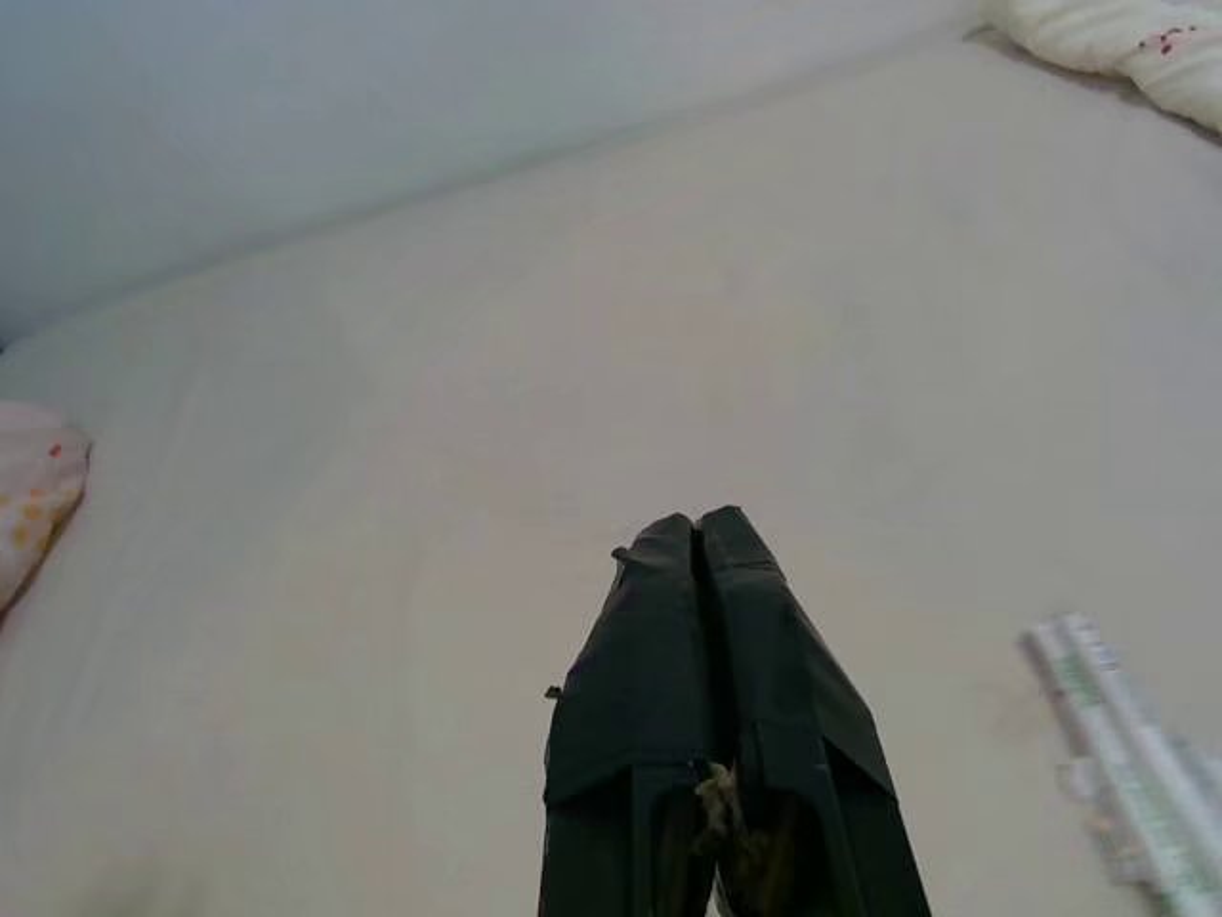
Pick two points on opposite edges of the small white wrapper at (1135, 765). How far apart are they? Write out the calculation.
Actual span ≈ 5.0 cm
Endpoints: (1077, 798), (1184, 739)
Span in pixels = √((1184 − 1077)² + (798 − 739)²) = 122 px
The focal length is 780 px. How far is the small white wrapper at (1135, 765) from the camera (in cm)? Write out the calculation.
Depth = focal length × actual span ÷ span in pixels = 780 × 5.0 ÷ 122 = 32.0 cm
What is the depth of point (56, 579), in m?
0.603
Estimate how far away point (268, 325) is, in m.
0.798
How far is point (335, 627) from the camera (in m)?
0.484
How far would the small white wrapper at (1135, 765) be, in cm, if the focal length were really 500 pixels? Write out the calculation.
Depth = focal length × actual span ÷ span in pixels = 500 × 5.0 ÷ 122 = 20.5 cm
